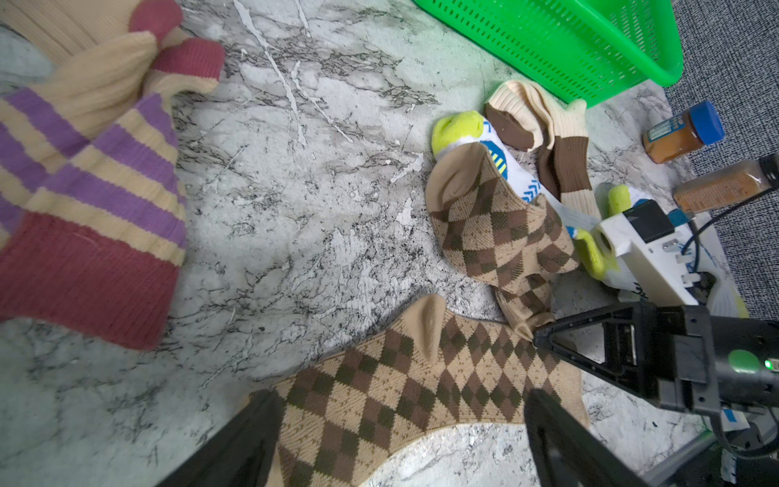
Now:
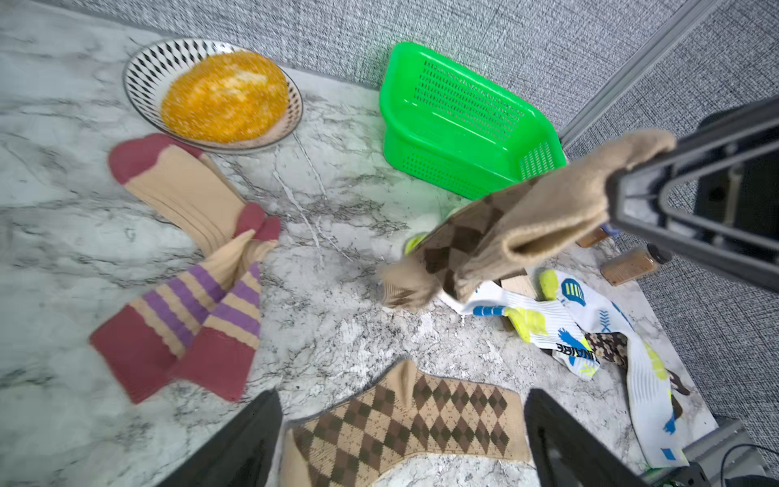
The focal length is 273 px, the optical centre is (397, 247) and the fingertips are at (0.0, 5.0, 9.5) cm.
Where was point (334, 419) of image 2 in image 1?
[321, 377]
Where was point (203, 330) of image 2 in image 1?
[30, 217]
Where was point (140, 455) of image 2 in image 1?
out of view
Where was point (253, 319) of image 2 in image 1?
[162, 211]
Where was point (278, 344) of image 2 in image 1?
[228, 260]
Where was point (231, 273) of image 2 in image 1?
[109, 117]
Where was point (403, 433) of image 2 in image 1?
[425, 398]
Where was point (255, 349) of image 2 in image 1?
[177, 265]
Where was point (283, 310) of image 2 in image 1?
[236, 207]
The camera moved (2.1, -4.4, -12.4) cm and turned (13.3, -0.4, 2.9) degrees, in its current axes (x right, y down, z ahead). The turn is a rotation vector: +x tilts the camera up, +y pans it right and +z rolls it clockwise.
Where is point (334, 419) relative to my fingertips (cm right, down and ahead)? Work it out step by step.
In image 1: (321, 377)
Lens distortion: small, but non-square pixels can throw off triangulation
Depth: about 28.2 cm
Right of the camera: about -6.6 cm
Down from the camera: about 16.6 cm
From the fingertips = (right, down, depth) - fingertips = (-6.6, 16.6, 28.2) - (0.0, 5.0, 9.5) = (-6.6, 11.6, 18.7) cm
Between the fingers? no
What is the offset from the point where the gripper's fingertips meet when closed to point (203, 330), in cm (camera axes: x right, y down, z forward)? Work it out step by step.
In image 1: (30, 217)
Lens distortion: small
Without the rotation = (30, 217) rotated by (-13.3, 0.4, -2.9) degrees = (32, 299)
Parallax in x = 32 - 203 = -171 px
Pixels from centre = 32 - 397 = -365 px
Depth = (focal length * move right - pixels from centre * move ahead) / parallax = (273 * 2.1 - (-365) * (-12.4)) / (-171) = (573.3 - 4526) / (-171) = -3952.7 / (-171) = 23.1 cm
Right of the camera: about -16.6 cm
Down from the camera: about 6.6 cm
From the fingertips = (right, down, depth) - fingertips = (-16.6, 6.6, 23.1) - (0.0, 5.0, 9.5) = (-16.6, 1.6, 13.6) cm
Between the fingers? no
